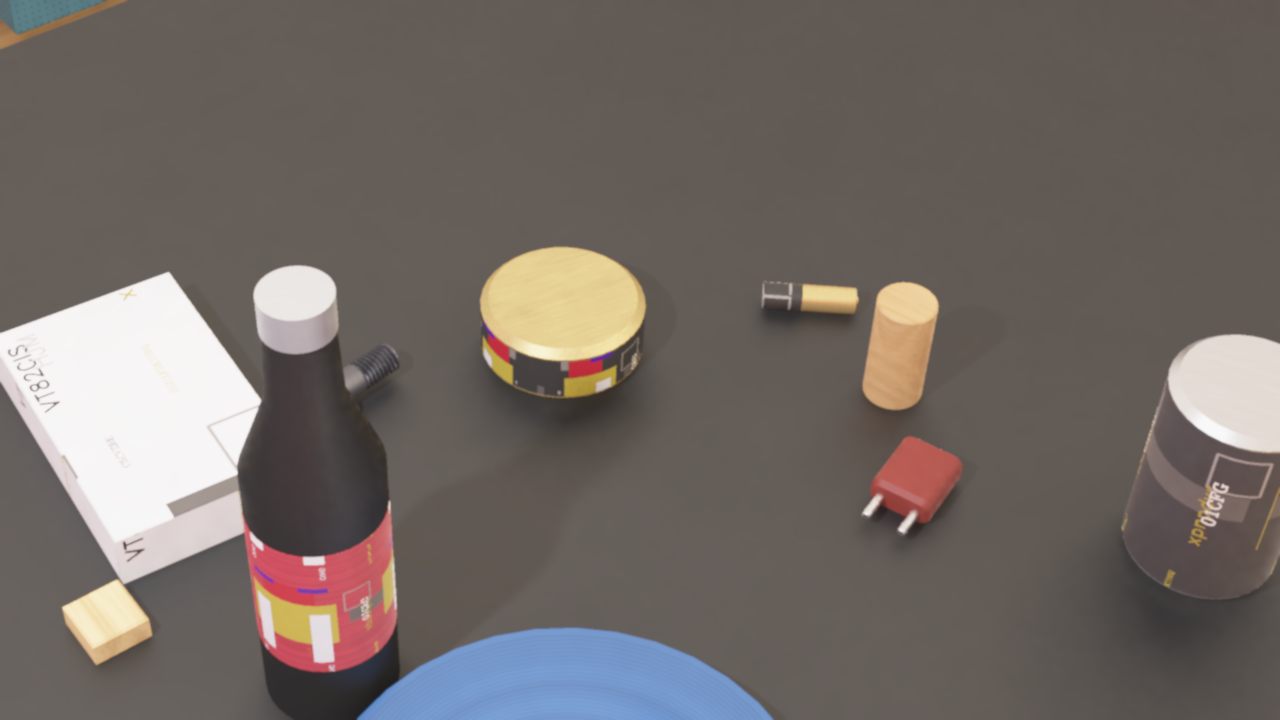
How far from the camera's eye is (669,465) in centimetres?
102.5

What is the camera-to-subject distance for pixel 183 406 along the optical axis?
0.997 m

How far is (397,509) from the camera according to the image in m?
0.997

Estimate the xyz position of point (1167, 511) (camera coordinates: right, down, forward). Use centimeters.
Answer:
(24.4, 7.0, 95.1)

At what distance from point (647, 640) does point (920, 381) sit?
223 millimetres

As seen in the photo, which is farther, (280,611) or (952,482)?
(952,482)

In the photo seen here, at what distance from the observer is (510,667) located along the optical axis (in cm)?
91.3

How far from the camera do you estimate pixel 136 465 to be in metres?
0.968

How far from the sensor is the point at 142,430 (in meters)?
0.984

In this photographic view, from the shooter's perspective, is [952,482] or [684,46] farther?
[684,46]

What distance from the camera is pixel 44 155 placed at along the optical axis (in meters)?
1.177

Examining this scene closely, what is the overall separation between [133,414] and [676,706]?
302 millimetres

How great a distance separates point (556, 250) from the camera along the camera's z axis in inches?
42.68

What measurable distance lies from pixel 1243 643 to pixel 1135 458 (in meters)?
0.120

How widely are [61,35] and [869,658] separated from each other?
65.0 centimetres

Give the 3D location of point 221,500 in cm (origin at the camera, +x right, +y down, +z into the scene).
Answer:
(-19.5, 6.5, 95.8)

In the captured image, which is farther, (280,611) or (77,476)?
(77,476)
